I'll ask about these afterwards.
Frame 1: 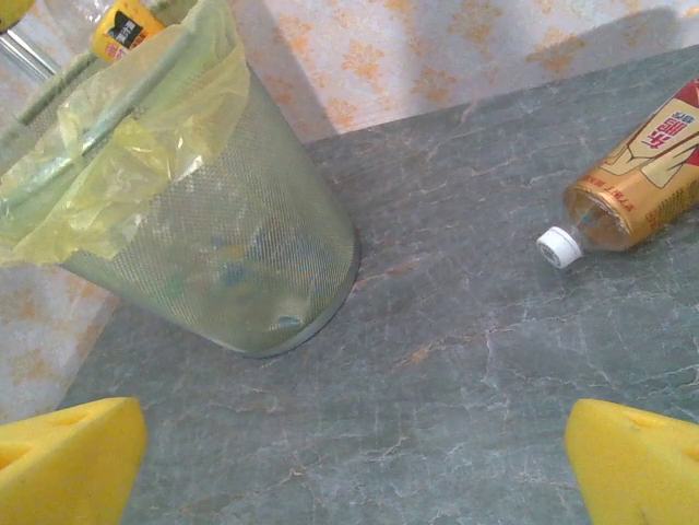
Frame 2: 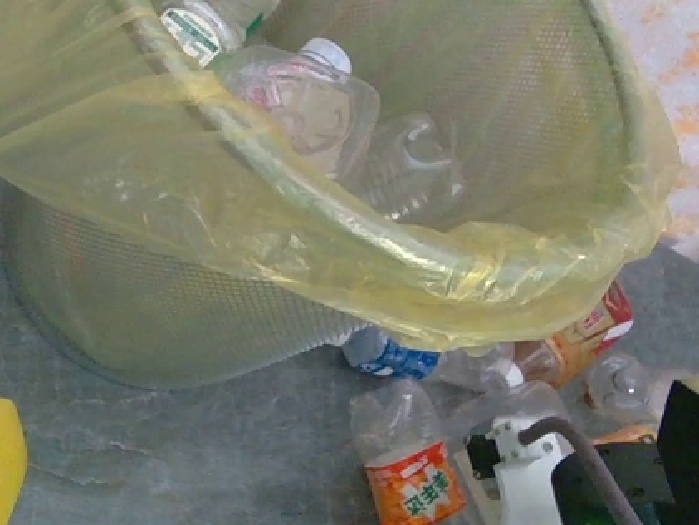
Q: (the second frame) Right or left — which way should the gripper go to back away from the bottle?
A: Right.
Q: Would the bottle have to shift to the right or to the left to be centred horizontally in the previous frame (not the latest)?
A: Left.
